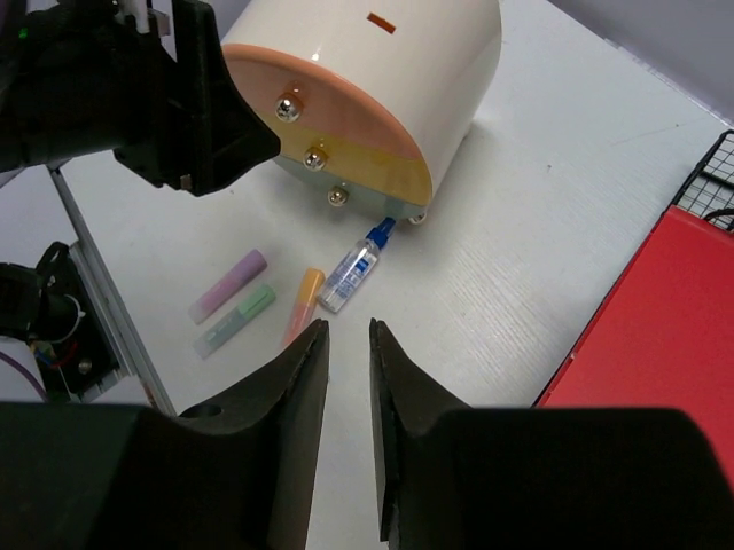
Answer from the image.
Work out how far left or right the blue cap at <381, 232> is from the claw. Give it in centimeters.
Probably 2.0 centimeters to the right.
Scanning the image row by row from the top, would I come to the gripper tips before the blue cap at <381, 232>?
No.
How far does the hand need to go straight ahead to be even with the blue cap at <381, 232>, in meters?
0.293 meters.
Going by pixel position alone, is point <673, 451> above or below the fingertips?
In the frame, point <673, 451> is below the fingertips.
